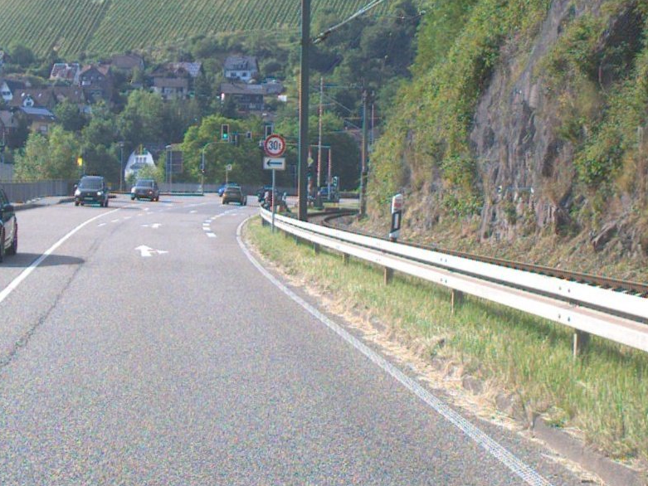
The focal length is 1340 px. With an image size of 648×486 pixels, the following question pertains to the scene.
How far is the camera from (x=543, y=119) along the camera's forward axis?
3832cm

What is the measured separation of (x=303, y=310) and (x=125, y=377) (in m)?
6.09

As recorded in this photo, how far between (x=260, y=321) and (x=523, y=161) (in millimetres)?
26324

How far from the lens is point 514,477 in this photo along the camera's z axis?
24.2 feet

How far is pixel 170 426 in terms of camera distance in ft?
28.0

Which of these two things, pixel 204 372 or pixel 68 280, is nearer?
pixel 204 372

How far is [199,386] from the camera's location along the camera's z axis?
10385mm

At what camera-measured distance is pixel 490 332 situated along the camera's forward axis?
12.0m

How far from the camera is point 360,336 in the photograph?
14102 mm

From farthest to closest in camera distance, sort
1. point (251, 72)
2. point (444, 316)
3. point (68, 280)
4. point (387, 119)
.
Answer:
1. point (387, 119)
2. point (251, 72)
3. point (68, 280)
4. point (444, 316)

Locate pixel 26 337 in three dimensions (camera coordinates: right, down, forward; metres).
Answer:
(-3.02, 0.92, 13.48)

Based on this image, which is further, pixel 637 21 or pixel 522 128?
pixel 522 128

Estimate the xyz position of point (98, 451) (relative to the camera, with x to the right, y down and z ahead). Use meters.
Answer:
(-1.31, 1.16, 7.77)

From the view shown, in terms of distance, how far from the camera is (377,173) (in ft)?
241

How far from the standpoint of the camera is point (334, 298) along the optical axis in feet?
59.7

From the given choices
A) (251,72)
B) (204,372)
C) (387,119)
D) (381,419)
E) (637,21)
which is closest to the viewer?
(381,419)

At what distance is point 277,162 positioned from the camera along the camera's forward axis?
36.8 metres

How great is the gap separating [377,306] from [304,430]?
21.1 feet

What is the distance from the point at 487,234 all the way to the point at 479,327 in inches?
1216

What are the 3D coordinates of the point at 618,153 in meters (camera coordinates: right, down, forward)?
(6.98, -2.04, 32.67)

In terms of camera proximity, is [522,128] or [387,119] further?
[387,119]

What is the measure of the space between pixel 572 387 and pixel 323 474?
2.02 metres

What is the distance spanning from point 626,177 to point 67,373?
74.6 ft
